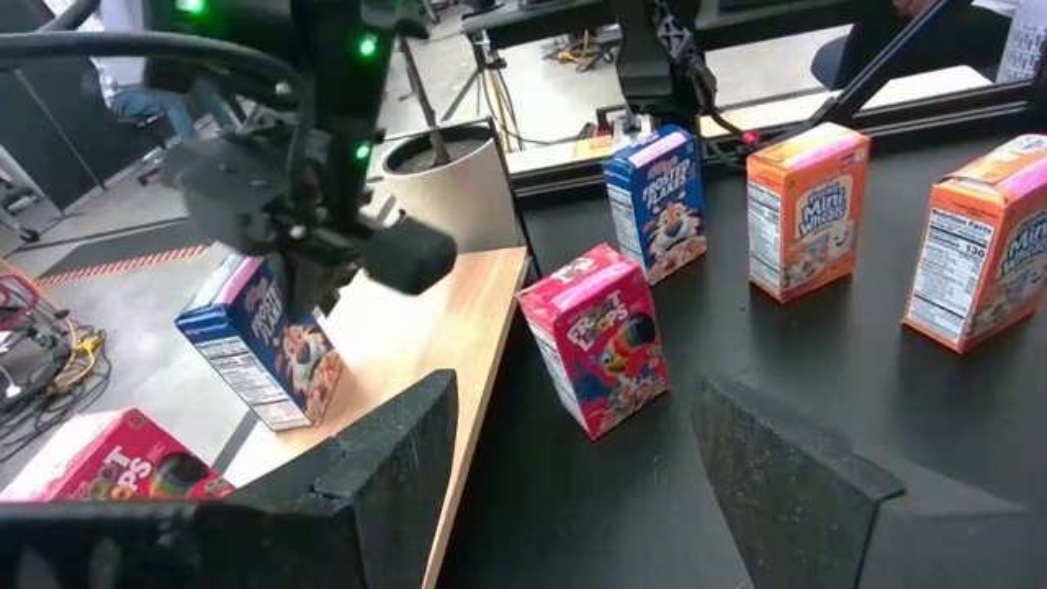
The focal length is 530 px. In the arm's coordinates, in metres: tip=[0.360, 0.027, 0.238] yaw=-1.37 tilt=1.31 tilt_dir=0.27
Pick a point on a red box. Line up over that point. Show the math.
Red box: at (586, 305)
Spot straight below the gripper: below the image
Offset right in the image ≈ -0.004 m
Offset up in the image ≈ 0.186 m
Image right, in the arm's axes = (cos(yaw), sin(yaw)) = (cos(-1.37), sin(-1.37)) = (0.199, -0.980)
Image up, in the arm's axes = (-sin(yaw), cos(yaw)) = (0.980, 0.199)
Move = offset right * image right + offset up * image up = -0.004 * (0.199, -0.980) + 0.186 * (0.980, 0.199) = (0.181, 0.041) m
Goal = tip + move = (0.360, 0.027) + (0.181, 0.041) = (0.541, 0.068) m
Length of the move = sqrt(0.181^2 + 0.041^2) = 0.186 m
Lined up before the move (within 0.02 m)? 0.186 >= 0.02, so no
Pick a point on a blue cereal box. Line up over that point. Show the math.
Blue cereal box: at (651, 169)
Spot straight below the gripper: below the image
Offset right in the image ≈ 0.066 m
Offset up in the image ≈ 0.340 m
Image right, in the arm's axes = (cos(yaw), sin(yaw)) = (cos(-1.37), sin(-1.37)) = (0.199, -0.980)
Image up, in the arm's axes = (-sin(yaw), cos(yaw)) = (0.980, 0.199)
Move = offset right * image right + offset up * image up = 0.066 * (0.199, -0.980) + 0.340 * (0.980, 0.199) = (0.346, 0.003) m
Goal = tip + move = (0.360, 0.027) + (0.346, 0.003) = (0.706, 0.030) m
Length of the move = sqrt(0.346^2 + 0.003^2) = 0.346 m
Lined up before the move (within 0.02 m)? 0.346 >= 0.02, so no
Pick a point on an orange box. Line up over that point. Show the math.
Orange box: at (808, 170)
Spot straight below the gripper: below the image
Offset right in the image ≈ 0.164 m
Offset up in the image ≈ 0.274 m
Image right, in the arm's axes = (cos(yaw), sin(yaw)) = (cos(-1.37), sin(-1.37)) = (0.199, -0.980)
Image up, in the arm's axes = (-sin(yaw), cos(yaw)) = (0.980, 0.199)
Move = offset right * image right + offset up * image up = 0.164 * (0.199, -0.980) + 0.274 * (0.980, 0.199) = (0.301, -0.106) m
Goal = tip + move = (0.360, 0.027) + (0.301, -0.106) = (0.661, -0.079) m
Length of the move = sqrt(0.301^2 + (-0.106)^2) = 0.319 m
Lined up before the move (within 0.02 m)? 0.319 >= 0.02, so no
